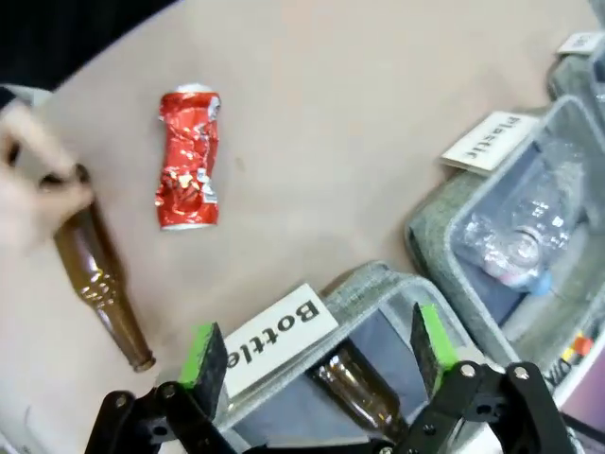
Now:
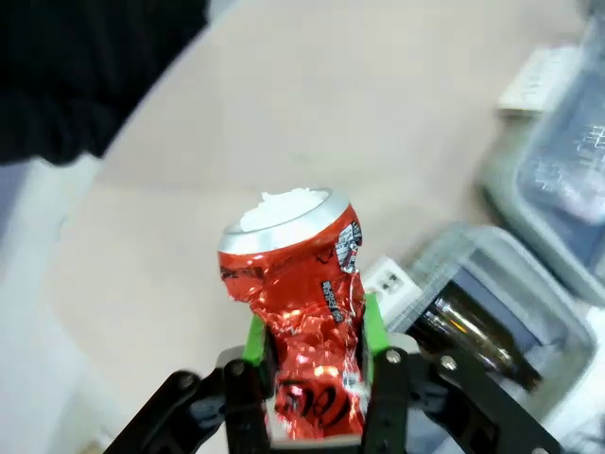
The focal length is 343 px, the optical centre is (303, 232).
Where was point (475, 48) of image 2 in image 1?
[434, 98]
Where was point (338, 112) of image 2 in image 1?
[286, 128]
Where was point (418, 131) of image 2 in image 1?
[359, 166]
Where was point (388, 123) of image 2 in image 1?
[333, 151]
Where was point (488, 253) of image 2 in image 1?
[408, 298]
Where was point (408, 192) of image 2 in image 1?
[337, 223]
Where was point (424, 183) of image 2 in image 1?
[355, 217]
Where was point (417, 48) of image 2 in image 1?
[379, 85]
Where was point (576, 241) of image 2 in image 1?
[491, 299]
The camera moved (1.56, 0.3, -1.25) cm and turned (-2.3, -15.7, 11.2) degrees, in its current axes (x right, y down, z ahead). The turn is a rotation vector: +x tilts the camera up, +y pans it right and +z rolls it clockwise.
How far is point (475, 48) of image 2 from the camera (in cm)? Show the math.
In image 1: (434, 98)
Lens distortion: too large to triangulate
Depth ~ 31.8 cm
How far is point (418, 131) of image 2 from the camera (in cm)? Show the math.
In image 1: (359, 166)
Lens distortion: too large to triangulate
Depth ~ 33.1 cm
